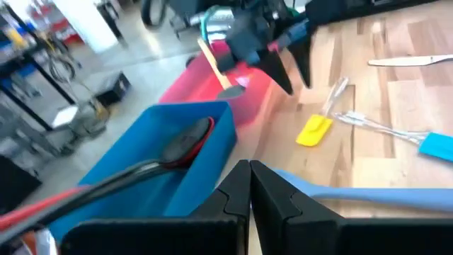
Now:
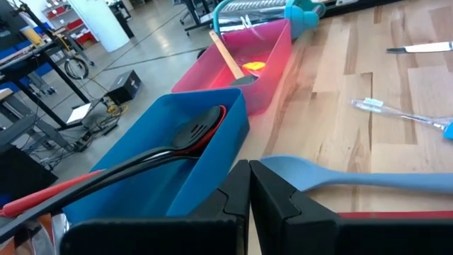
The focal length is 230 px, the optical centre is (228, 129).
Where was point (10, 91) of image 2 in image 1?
out of view
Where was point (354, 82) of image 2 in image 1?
[337, 94]
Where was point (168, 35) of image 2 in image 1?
[157, 37]
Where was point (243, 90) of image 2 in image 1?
[230, 102]
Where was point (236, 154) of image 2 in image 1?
[223, 165]
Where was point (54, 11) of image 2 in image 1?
[39, 11]
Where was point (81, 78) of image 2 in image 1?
[67, 80]
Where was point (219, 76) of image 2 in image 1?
[207, 85]
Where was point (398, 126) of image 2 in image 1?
[378, 140]
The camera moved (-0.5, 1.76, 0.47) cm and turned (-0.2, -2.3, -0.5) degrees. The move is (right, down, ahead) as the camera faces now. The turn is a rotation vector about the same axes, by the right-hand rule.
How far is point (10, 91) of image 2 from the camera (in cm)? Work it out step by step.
In image 1: out of view, so can't triangulate
Estimated depth ≈ 214.4 cm
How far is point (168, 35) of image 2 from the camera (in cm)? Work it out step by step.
In image 1: (157, 37)
Lens distortion: small
Corrected for the turn = (157, 37) rotated by (0.2, 2.3, 0.5) degrees = (168, 37)
Parallax in y = 37 - 35 = 2 px, too small to triangulate
Estimated depth ≈ 464.0 cm
